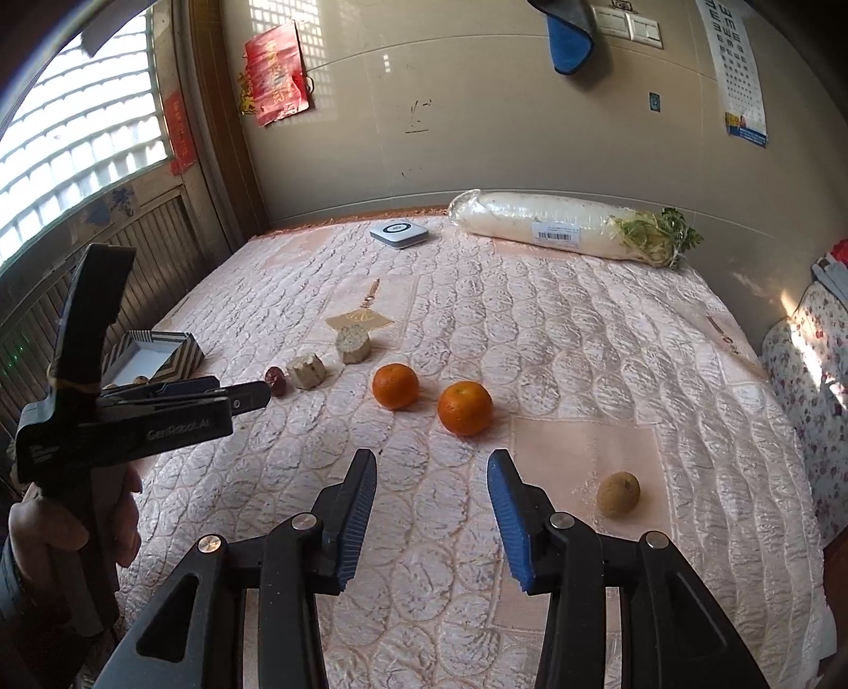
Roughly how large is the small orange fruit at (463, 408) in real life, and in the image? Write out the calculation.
Real span: about 3.3 cm
Edges: (441, 420), (490, 396)
Span in pixels = sqrt((490 - 441)^2 + (420 - 396)^2) = 55 px
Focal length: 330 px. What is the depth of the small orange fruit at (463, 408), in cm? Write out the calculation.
Distance = focal length * real span / span in pixels = 330 * 3.3 / 55 = 19.8 cm
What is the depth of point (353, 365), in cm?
26.9
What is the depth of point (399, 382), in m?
0.215
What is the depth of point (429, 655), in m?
0.112
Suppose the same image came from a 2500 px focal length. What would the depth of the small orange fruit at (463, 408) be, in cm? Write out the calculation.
Distance = focal length * real span / span in pixels = 2500 * 3.3 / 55 = 150.0 cm
